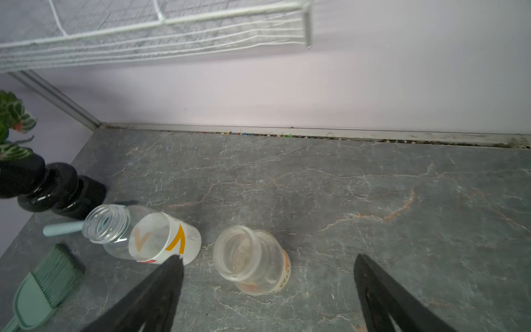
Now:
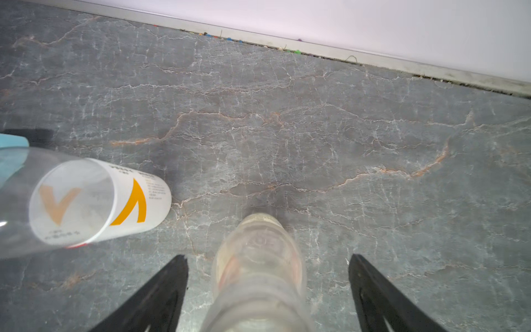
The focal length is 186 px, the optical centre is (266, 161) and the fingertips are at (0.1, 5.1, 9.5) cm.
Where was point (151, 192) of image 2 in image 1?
[188, 234]
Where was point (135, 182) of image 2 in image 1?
[180, 226]
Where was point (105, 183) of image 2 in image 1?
[164, 229]
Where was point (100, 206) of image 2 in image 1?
[159, 246]
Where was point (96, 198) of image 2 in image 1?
[158, 240]
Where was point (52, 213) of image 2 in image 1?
[137, 245]
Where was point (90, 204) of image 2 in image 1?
[154, 243]
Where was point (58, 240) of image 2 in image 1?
[138, 259]
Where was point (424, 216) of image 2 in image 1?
[400, 254]
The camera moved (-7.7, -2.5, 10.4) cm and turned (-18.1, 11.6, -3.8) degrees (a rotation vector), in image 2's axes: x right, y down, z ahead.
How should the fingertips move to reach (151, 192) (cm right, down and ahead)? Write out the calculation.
In image 1: (188, 234)
Lens distortion: small, but non-square pixels can throw off triangulation
Depth by eye ≈ 19.8 cm
Right of the camera ≈ -12.3 cm
Down from the camera ≈ 3.0 cm
Offset = (right, down, depth) − fingertips = (-12.3, 3.0, 19.8) − (0.1, 5.1, 9.5) = (-12.4, -2.1, 10.3) cm
Is that point where the fingertips would close? no
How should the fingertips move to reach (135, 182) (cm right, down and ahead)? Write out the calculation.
In image 1: (180, 226)
Lens distortion: small, but non-square pixels can throw off triangulation
Depth by eye ≈ 17.8 cm
Right of the camera = (x − centre x) × depth / focal length = (135 − 266) × 17.8 / 186 = -12.5 cm
Down from the camera = (y − centre y) × depth / focal length = (182 − 161) × 17.8 / 186 = 2.0 cm
Offset = (right, down, depth) − fingertips = (-12.5, 2.0, 17.8) − (0.1, 5.1, 9.5) = (-12.6, -3.1, 8.3) cm
Is that point where the fingertips would close? no
